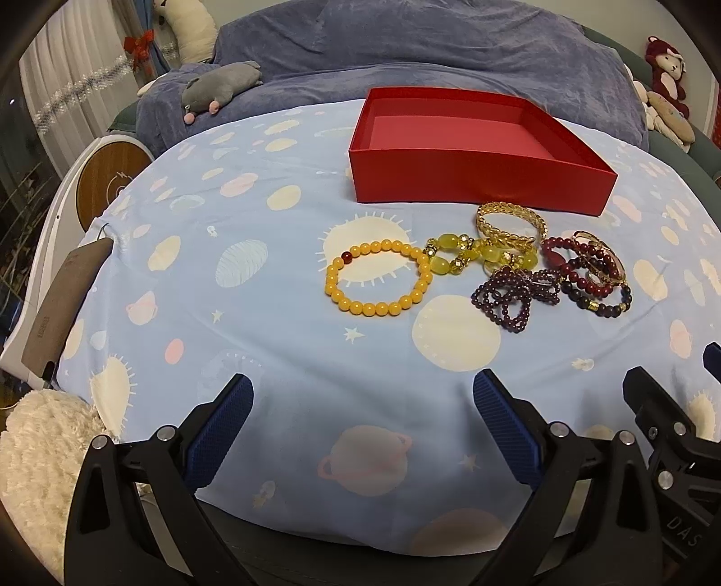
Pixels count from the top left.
**Relative to the camera, is the point at 145,190 farther off than the point at 373,226?**
yep

**what's the real distance the grey plush toy at 216,88 to the point at 540,364
[mm]**
1278

**Tell me how far it is between the empty red box at 478,176 and the point at 145,190. [mm]**
500

**What is the distance between the camera and the grey plush toy at 216,88 (mm)?**
778

**The point at 373,226 is how far from the point at 304,176 (mm)?**
114

**depth check: the empty red box at 478,176 beyond the point at 540,364?**
yep

**How far are the point at 465,466 and the point at 400,263 from each other (mm)?**
127

**From this vantage point, how far off is the point at 466,123 (mm)?**
324

